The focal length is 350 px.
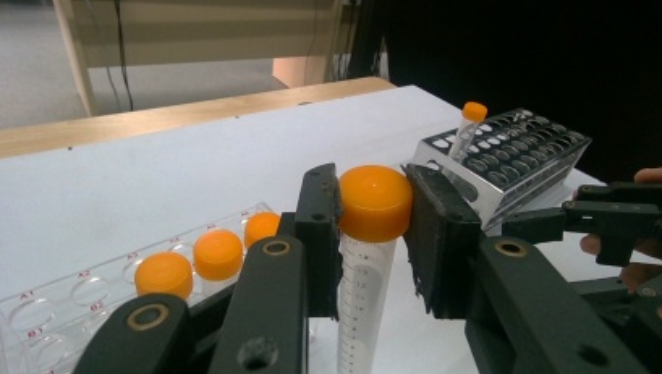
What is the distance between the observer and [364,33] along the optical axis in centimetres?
155.9

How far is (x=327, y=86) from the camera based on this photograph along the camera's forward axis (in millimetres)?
703

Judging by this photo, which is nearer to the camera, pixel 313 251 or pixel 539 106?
pixel 313 251

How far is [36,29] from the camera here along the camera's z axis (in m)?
2.512

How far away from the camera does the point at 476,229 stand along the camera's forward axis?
0.076 metres

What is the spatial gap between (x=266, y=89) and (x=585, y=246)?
7.186ft

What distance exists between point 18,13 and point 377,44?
114.37 inches

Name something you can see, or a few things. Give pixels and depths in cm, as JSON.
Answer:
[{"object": "metal rack", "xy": [517, 148], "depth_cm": 39.1}, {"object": "orange-capped tube", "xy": [366, 263], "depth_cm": 10.2}]

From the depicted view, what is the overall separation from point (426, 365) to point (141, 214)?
275 mm

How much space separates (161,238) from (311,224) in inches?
10.75

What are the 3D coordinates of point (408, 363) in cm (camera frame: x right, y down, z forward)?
(5.7, 12.8, 25.3)

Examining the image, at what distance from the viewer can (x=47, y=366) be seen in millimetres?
152

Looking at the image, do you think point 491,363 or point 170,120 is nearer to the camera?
point 491,363

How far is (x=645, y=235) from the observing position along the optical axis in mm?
211

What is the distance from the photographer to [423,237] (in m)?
0.089

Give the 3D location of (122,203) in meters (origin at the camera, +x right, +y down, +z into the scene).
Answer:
(-0.197, 0.015, 0.332)

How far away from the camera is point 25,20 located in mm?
2631
